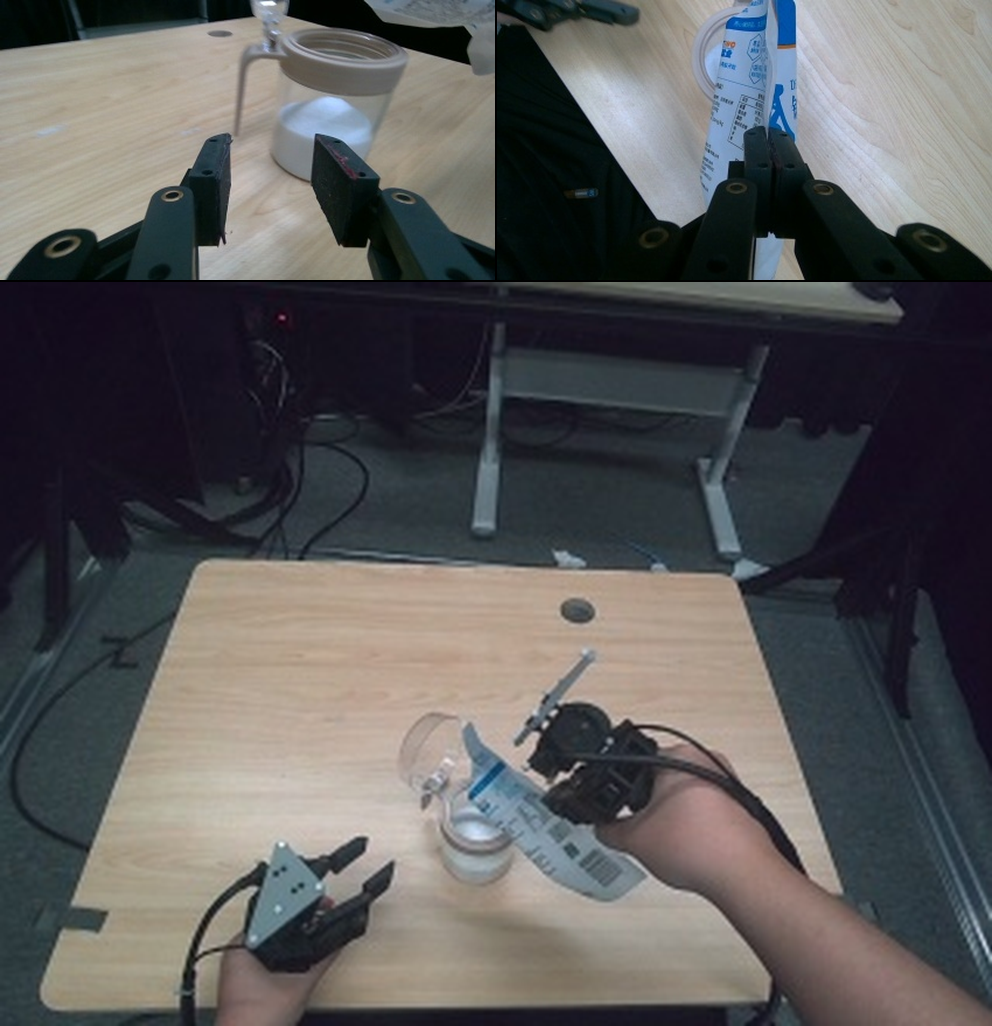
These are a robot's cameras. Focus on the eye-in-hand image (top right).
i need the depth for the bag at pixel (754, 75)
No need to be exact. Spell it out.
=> fourteen centimetres
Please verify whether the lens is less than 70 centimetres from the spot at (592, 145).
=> yep
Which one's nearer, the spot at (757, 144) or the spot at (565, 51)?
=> the spot at (757, 144)
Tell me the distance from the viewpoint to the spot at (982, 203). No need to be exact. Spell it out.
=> thirty centimetres
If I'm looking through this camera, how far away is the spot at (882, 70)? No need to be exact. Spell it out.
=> twenty-nine centimetres
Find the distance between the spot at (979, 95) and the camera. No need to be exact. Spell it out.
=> thirty centimetres
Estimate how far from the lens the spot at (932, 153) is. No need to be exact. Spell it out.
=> thirty centimetres
